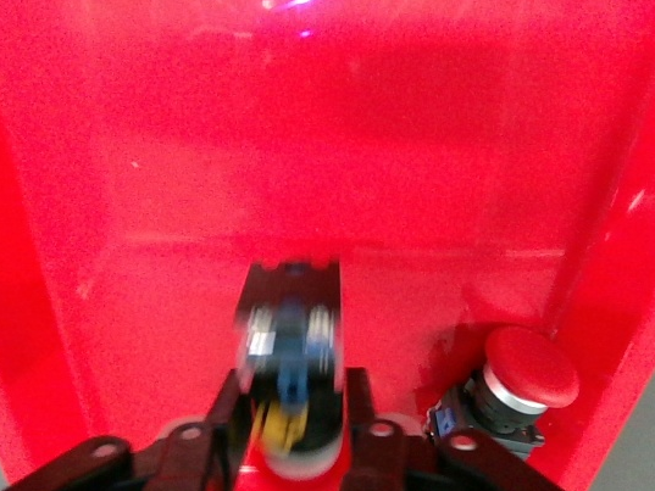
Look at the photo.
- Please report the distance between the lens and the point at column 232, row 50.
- About 14.8 centimeters from the camera.
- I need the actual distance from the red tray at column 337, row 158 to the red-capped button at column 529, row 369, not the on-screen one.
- It's about 10.8 centimeters.
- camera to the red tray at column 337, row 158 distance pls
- That's 16.6 centimeters.
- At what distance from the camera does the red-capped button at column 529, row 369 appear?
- It's about 18.0 centimeters away.
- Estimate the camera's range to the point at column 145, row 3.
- 14.1 centimeters or so.
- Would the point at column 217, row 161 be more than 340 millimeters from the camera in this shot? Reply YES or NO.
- NO
